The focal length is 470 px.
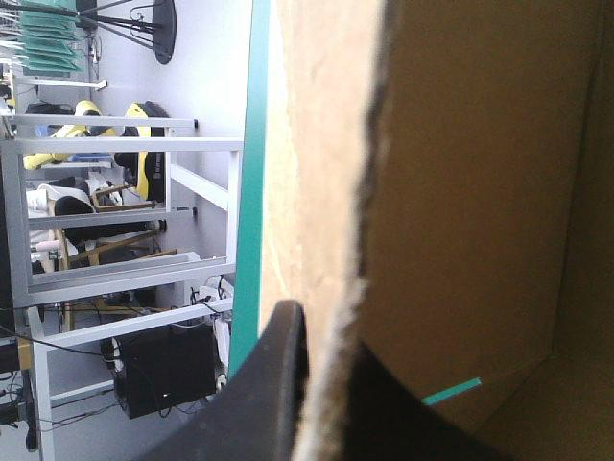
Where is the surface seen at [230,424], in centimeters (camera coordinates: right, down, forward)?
(-1.0, 3.0, 6.7)

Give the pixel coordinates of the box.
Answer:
(479,191)

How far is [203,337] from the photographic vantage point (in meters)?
2.453

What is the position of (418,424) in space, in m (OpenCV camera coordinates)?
(0.016, 0.030, 0.066)

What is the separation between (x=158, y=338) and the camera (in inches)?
94.05

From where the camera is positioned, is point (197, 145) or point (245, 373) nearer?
point (245, 373)

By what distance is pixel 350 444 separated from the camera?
2.39 inches

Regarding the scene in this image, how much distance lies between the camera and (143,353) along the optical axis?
2.372 meters

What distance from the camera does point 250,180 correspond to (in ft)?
1.712

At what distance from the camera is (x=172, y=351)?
7.909 ft

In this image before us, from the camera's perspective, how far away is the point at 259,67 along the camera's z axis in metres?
0.487

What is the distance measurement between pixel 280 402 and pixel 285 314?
0.106ft

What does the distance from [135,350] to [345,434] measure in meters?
2.534

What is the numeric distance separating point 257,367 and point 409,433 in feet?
0.099

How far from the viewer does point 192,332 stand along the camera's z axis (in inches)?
95.92

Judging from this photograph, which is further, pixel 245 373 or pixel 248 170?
pixel 248 170
